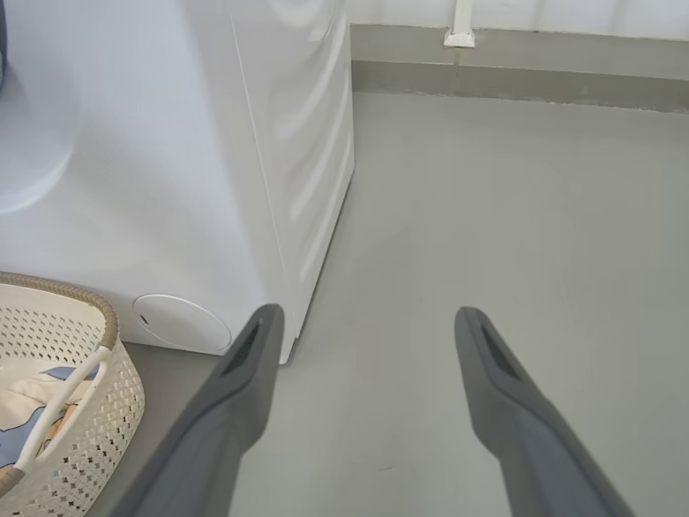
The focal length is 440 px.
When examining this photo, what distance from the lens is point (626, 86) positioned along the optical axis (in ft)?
2.858

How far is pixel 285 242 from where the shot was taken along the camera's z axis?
16.71 inches

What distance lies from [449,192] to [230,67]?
507 mm

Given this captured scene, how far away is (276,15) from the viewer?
33.4cm

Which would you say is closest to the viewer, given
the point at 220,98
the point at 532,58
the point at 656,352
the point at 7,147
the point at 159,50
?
the point at 159,50

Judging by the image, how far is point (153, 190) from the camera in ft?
1.052

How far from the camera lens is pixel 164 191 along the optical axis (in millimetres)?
320

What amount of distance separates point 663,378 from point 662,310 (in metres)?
0.103

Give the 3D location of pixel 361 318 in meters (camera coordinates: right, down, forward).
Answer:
(0.022, 0.076, 0.543)

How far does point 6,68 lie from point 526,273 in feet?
1.897

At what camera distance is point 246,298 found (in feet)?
1.304

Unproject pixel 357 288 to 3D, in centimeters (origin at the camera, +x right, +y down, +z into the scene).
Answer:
(1.9, 4.0, 57.9)

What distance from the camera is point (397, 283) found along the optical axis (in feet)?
1.907

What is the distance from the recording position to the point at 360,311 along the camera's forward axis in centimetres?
54.9

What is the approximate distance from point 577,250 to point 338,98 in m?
0.396

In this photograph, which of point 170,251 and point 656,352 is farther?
point 656,352

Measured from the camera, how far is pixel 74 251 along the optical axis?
0.396 meters

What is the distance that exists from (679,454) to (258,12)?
0.535m

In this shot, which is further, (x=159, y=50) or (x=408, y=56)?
(x=408, y=56)

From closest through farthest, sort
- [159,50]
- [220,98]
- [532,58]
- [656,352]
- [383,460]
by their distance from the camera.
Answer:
1. [159,50]
2. [220,98]
3. [383,460]
4. [656,352]
5. [532,58]

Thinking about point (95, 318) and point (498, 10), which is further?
point (498, 10)

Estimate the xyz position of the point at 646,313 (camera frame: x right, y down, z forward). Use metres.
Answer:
(0.372, 0.068, 0.521)

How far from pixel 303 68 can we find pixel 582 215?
493mm
